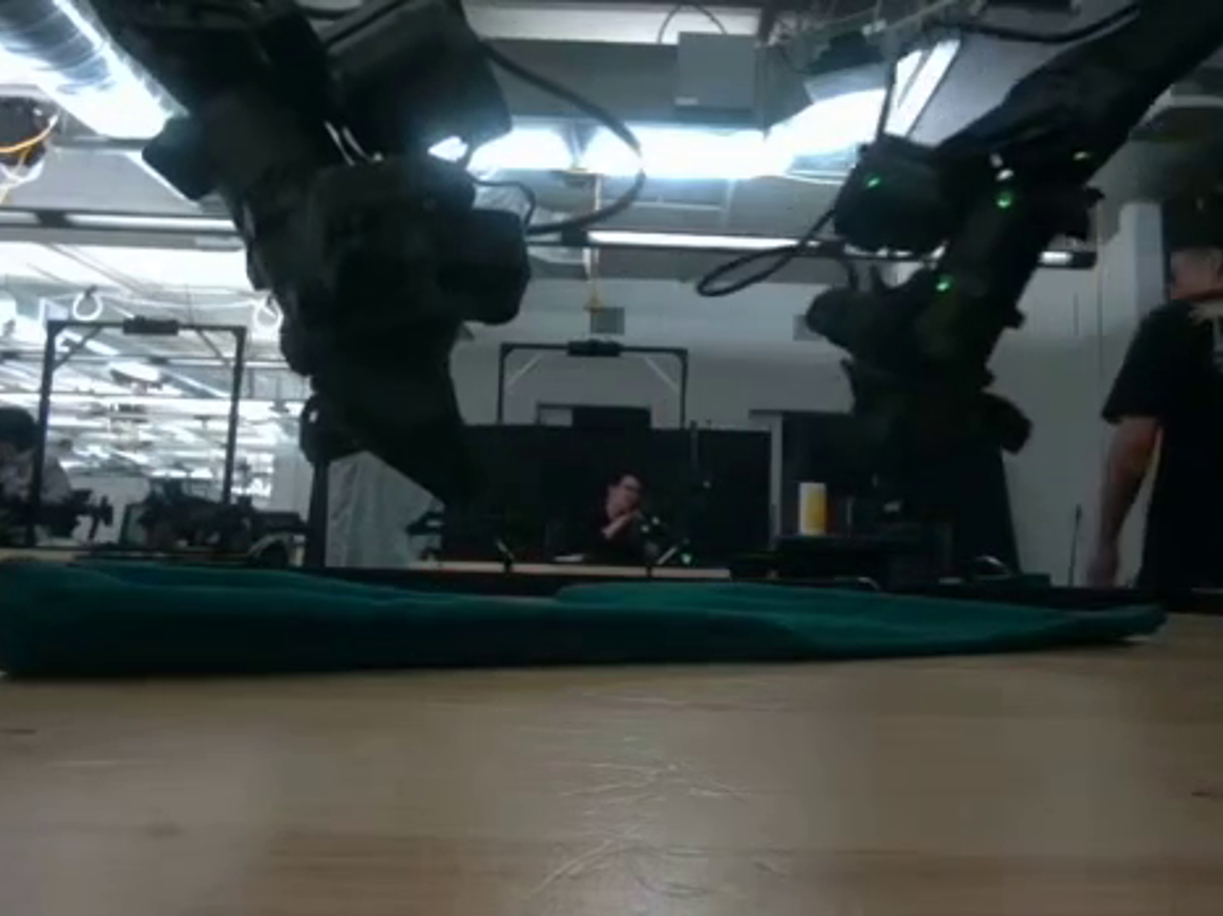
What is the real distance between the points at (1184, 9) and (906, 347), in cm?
24.6
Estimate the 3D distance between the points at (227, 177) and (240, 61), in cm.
6.1
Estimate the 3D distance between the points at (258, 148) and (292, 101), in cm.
3.2
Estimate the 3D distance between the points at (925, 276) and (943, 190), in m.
0.057
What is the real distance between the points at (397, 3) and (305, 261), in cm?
16.6
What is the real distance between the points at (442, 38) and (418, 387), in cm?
15.3
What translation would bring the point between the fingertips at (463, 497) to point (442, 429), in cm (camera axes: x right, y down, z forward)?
-0.8, -2.8, -0.3
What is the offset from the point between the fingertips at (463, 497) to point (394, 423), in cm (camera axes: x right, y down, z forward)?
-2.4, -2.9, -1.2
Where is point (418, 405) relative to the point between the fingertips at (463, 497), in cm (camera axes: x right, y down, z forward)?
-1.7, -3.7, -0.5
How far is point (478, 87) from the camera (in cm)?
38.0
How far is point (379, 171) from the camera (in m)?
0.290
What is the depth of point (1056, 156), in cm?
49.9
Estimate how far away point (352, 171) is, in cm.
28.6
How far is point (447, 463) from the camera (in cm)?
34.4
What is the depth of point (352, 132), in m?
0.379
